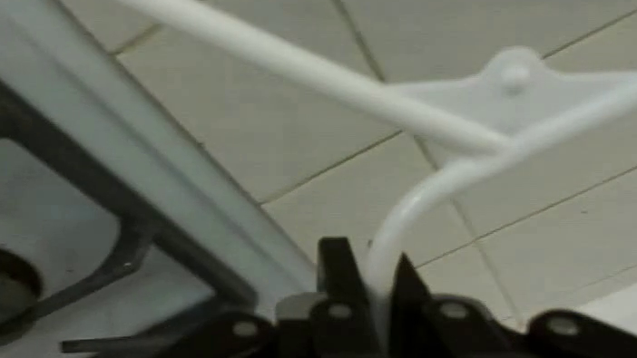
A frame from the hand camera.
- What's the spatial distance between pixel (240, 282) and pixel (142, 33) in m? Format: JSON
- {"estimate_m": 0.185}
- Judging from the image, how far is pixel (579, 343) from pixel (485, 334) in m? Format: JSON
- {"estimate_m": 0.015}
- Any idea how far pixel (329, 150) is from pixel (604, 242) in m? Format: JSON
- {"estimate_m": 0.210}
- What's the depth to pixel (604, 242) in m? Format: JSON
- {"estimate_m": 0.428}
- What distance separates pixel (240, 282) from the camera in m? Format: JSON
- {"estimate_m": 0.386}
